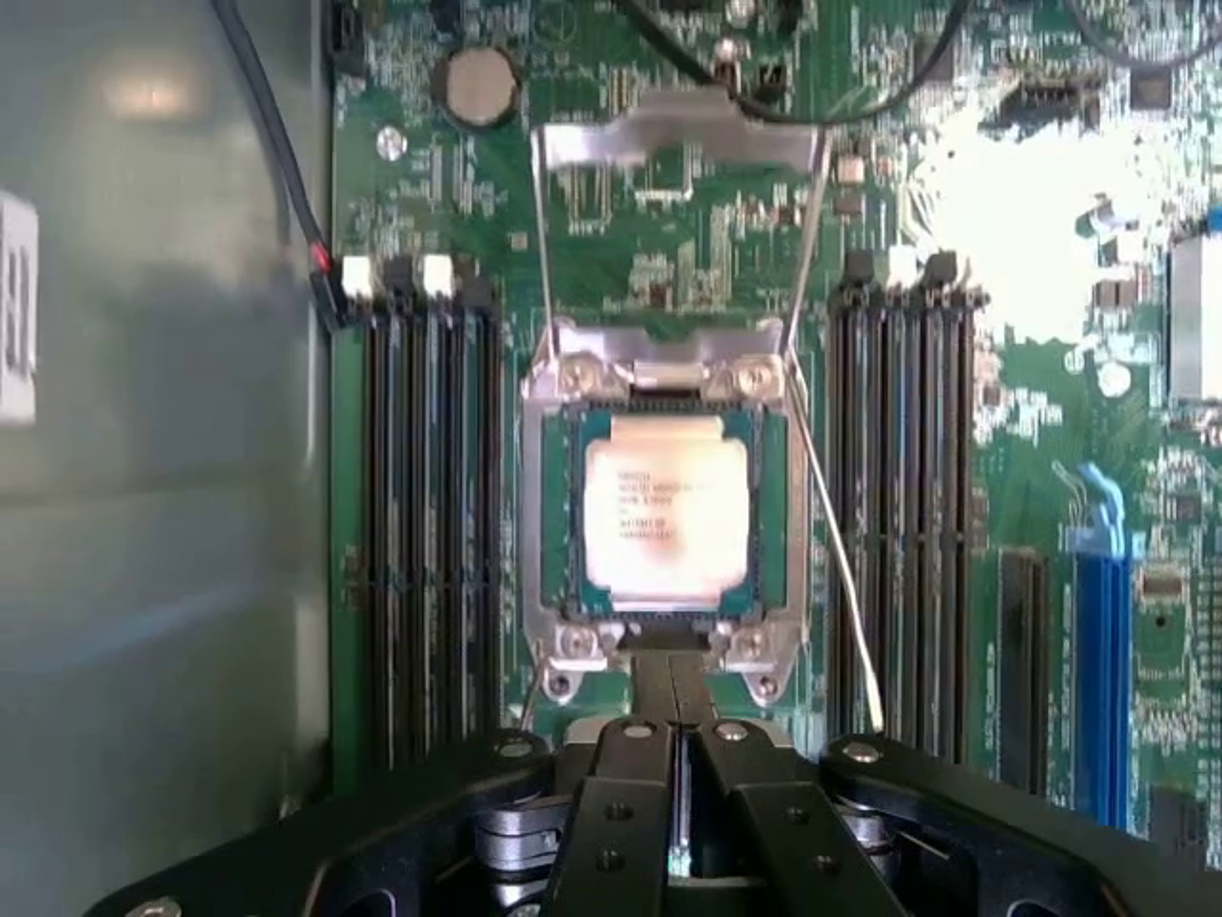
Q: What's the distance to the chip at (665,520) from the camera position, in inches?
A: About 7.7 in from the camera.
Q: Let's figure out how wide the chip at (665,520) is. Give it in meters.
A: roughly 0.043 m
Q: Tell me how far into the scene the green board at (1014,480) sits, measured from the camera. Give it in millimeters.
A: That's 202 mm.
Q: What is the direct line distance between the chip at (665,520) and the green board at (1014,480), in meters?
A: About 0.096 m, straight-line.
